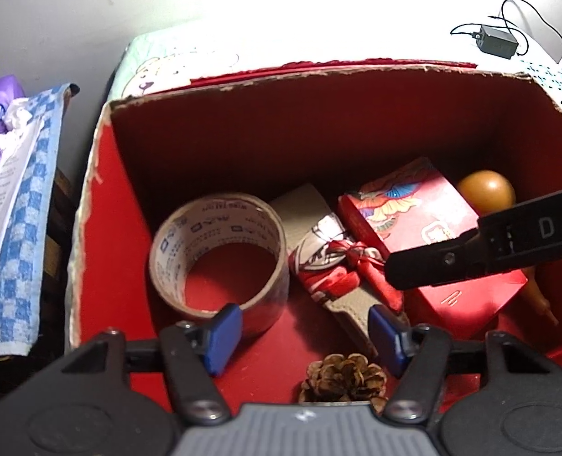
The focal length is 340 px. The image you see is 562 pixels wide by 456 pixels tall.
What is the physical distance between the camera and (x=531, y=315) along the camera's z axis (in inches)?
8.52

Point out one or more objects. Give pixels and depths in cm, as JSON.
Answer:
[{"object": "red cardboard box", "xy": [124, 208], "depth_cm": 18.1}, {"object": "red decorated packet", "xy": [419, 214], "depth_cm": 22.7}, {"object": "red ribbon", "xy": [334, 258], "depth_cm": 22.1}, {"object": "pine cone", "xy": [343, 379], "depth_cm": 17.5}, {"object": "brown gourd", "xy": [486, 190], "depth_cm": 22.6}, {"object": "blue checked cloth", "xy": [24, 217], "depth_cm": 31.0}]

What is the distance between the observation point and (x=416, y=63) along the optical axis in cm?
18.5

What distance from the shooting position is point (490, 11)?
51.4 cm

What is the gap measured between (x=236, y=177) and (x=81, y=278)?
144mm

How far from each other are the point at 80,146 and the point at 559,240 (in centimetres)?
79.7

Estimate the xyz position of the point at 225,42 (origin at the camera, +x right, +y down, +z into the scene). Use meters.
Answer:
(-0.086, -0.270, 0.439)

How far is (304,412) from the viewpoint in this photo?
59 millimetres

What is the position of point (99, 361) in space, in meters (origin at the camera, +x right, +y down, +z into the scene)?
(-0.052, 0.037, 0.081)

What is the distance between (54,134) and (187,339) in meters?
0.44

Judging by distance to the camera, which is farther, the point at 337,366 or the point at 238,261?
the point at 238,261

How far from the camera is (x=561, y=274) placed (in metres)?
0.19

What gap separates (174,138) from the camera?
19.5 centimetres

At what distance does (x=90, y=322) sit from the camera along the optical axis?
114 mm

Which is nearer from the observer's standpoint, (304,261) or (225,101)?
(225,101)

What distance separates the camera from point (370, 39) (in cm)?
44.0

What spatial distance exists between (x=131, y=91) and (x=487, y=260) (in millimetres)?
435

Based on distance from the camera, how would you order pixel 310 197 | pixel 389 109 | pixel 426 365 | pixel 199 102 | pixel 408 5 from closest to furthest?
pixel 426 365 < pixel 199 102 < pixel 389 109 < pixel 310 197 < pixel 408 5
